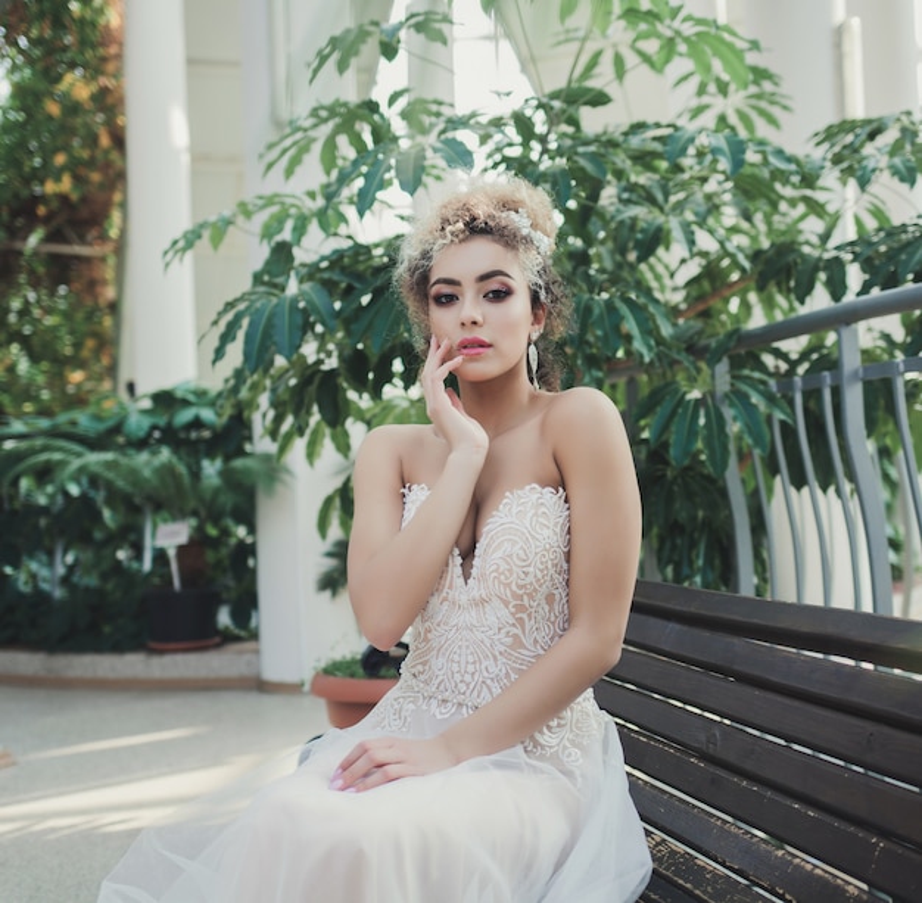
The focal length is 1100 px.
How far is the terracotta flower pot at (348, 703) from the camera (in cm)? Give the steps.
Opposite edges: (311, 678), (394, 685)
Real span ≈ 26.8 cm
Apparent span = √((394 − 311)² + (685 − 678)²) = 83 px
Distance from the camera = focal length × real span / apparent span = 1100 × 26.8 / 83 = 355.2 cm
